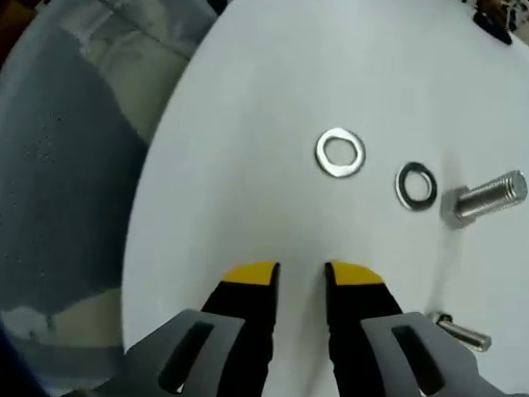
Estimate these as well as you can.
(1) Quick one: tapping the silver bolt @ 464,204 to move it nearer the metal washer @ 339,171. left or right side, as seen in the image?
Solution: right
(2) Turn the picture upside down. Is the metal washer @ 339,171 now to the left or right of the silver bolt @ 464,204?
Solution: right
